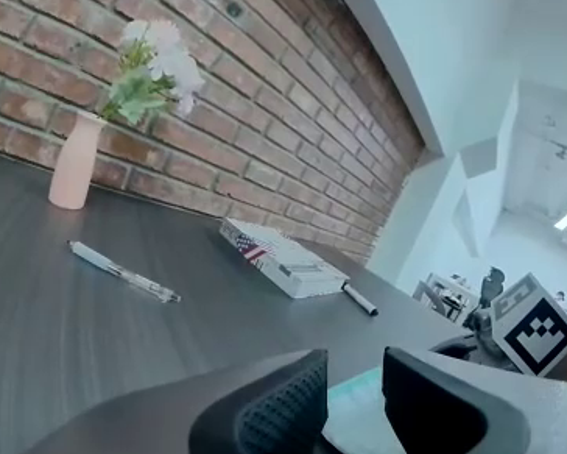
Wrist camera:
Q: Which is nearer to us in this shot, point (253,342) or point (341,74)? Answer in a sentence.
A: Of point (253,342) and point (341,74), nearest the camera position is point (253,342).
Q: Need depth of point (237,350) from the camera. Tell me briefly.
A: The depth of point (237,350) is 224 mm.
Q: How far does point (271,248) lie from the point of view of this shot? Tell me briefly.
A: The image puts point (271,248) at a depth of 469 mm.
